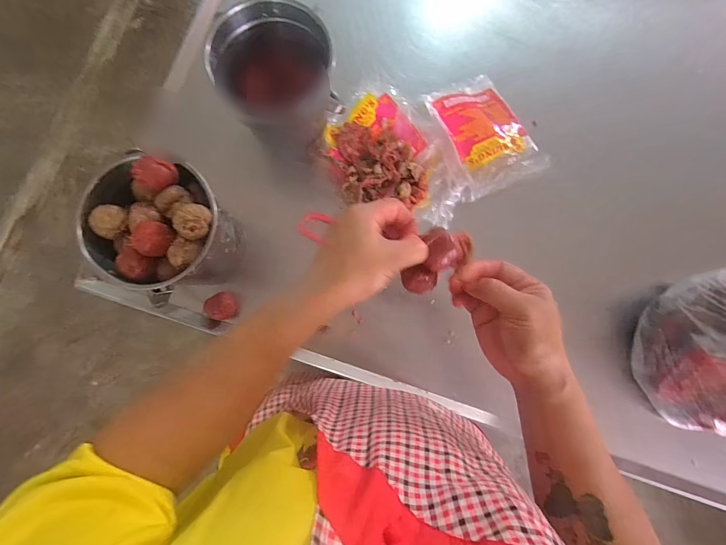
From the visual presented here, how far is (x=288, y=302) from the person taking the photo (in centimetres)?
25.3

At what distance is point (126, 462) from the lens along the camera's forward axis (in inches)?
9.11

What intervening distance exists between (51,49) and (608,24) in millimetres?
1767

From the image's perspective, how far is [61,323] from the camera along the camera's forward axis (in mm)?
1212

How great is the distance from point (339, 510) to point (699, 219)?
1115mm

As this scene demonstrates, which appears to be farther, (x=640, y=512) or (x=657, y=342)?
(x=657, y=342)

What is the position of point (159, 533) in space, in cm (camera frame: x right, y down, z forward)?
(-11.8, 15.1, 19.9)

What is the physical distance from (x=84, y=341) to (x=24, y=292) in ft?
0.87

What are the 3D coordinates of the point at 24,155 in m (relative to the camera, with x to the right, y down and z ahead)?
(-1.274, -0.438, 1.296)

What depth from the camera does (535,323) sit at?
0.911 ft

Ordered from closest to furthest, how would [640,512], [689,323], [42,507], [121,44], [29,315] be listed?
[42,507], [640,512], [689,323], [29,315], [121,44]

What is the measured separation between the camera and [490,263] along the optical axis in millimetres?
308

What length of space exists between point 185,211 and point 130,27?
155.2 centimetres

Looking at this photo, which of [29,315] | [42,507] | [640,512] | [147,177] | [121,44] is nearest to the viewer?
[42,507]

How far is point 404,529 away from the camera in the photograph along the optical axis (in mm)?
202

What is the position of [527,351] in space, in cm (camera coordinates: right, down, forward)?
(13.4, 6.4, 28.0)

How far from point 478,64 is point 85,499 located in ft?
2.09

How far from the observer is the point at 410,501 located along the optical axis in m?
0.22

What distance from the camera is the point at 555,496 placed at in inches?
11.29

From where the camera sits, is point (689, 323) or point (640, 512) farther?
point (689, 323)

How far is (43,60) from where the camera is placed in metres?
1.27

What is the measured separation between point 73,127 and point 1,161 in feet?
0.94

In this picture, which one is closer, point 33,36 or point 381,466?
point 381,466
